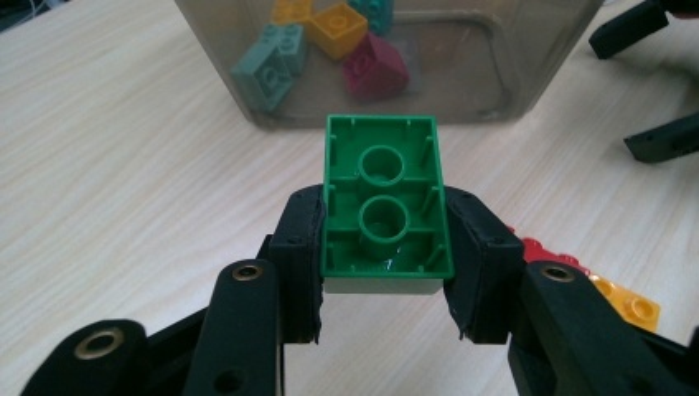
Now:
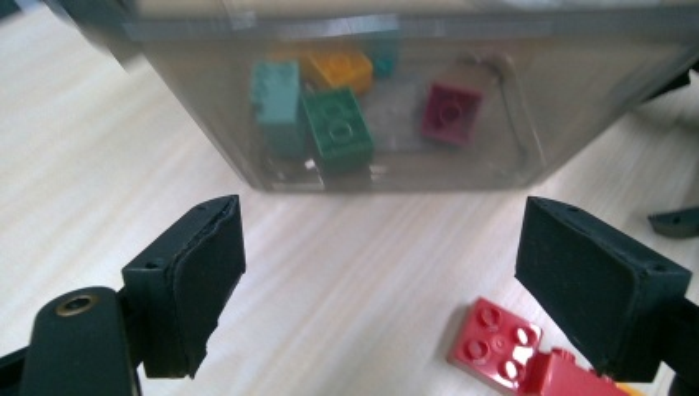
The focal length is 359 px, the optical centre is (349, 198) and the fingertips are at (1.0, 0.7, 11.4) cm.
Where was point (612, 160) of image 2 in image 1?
[594, 99]
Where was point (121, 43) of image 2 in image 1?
out of view
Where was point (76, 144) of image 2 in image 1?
[106, 99]
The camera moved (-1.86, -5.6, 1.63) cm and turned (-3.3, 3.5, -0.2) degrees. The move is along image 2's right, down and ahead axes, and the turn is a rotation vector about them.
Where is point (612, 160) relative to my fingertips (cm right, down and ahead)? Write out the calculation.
Same point in image 1: (594, 99)
Lens distortion: small
Without the rotation = (594, 99) rotated by (3.3, -3.5, 0.2) degrees = (567, 82)
Disparity in y = 82 − 160 = -78 px
Pixels from centre = 82 − 198 = -116 px
Depth = (focal length × move down − pixels from centre × move ahead) ÷ disparity = (359 × (-5.6) − (-116) × 1.63) ÷ (-78) = (-2010.4 − (-189.08)) ÷ (-78) = -1821.32 ÷ (-78) = 23.4 cm
Right of the camera ≈ 17.4 cm
Down from the camera ≈ -2.4 cm
Offset = (right, down, depth) − fingertips = (17.4, -2.4, 23.4) − (1.0, 0.7, 11.4) = (16.4, -3.1, 12.0) cm
Between the fingers? no
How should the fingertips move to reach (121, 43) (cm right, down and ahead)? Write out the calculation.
Same point in image 1: out of view, so can't triangulate
Estimated depth ≈ 10.3 cm
Right of the camera = (x − centre x) × depth ÷ focal length = (121 − 349) × 10.3 ÷ 359 = -6.5 cm
Down from the camera = (y − centre y) × depth ÷ focal length = (43 − 198) × 10.3 ÷ 359 = -4.4 cm
Offset = (right, down, depth) − fingertips = (-6.5, -4.4, 10.3) − (1.0, 0.7, 11.4) = (-7.5, -5.1, -1.1) cm
Between the fingers? no
